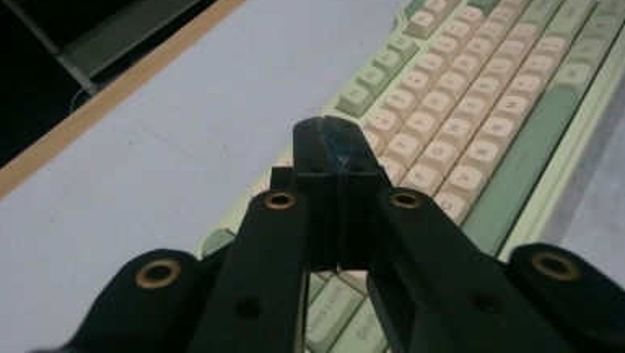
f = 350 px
The estimated depth of the spot at pixel (594, 252) from the camera is 6.7 inches.
The spot at pixel (482, 129) appears at a camera distance of 7.6 inches.
Measured in 3D, the distance from the spot at pixel (603, 225) to the spot at pixel (583, 100) is 2.8 inches.
Seen from the camera, the spot at pixel (157, 113) lies further off than the spot at pixel (603, 225) by about 6.6 inches.
